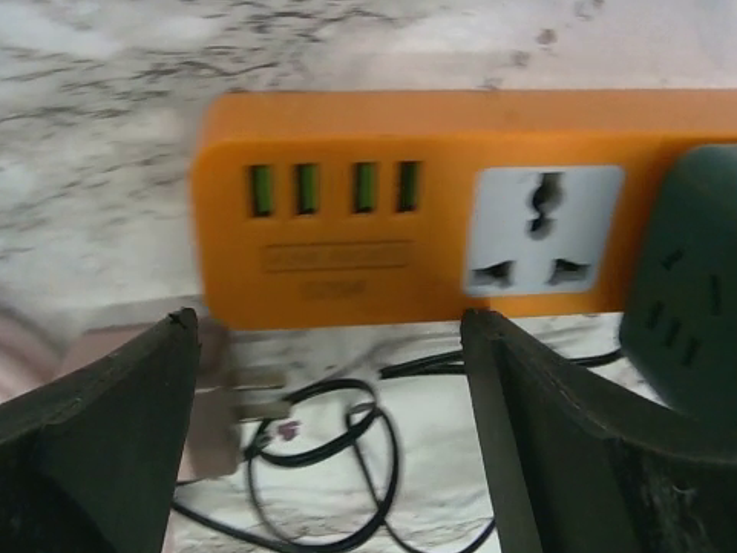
measured depth of the surface at 106,394: 0.094 m
depth of the surface at 550,509: 0.093 m
direct distance the surface at 458,11–the surface at 106,394: 0.113 m
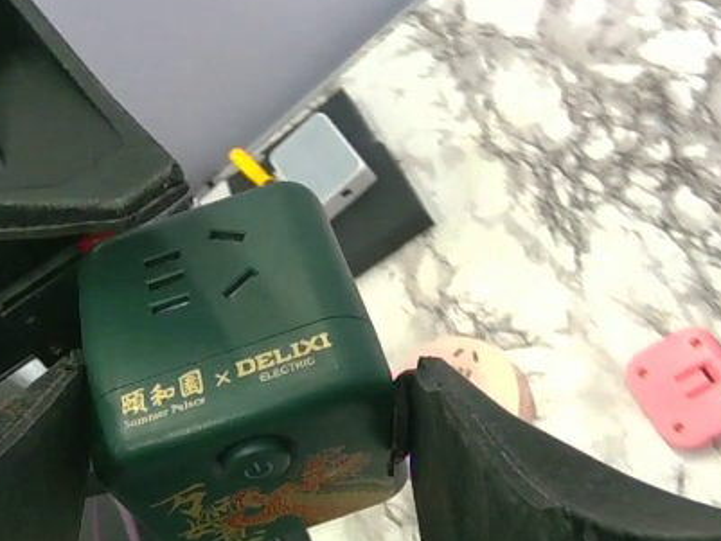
measured depth of the surface at 338,177: 0.637 m
depth of the surface at 597,374: 0.492 m
direct distance the surface at 101,381–the surface at 304,412: 0.038 m
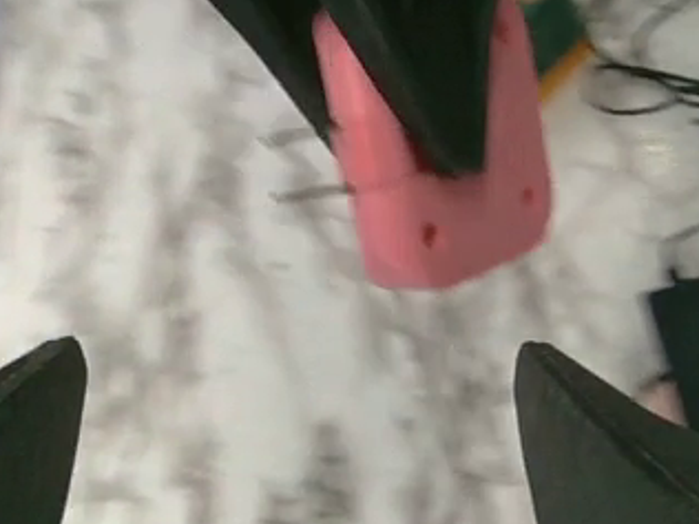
measured depth of the surface at 91,494: 0.577 m
depth of the surface at 514,469: 0.460 m
direct distance the surface at 91,494–the surface at 662,514: 0.549 m
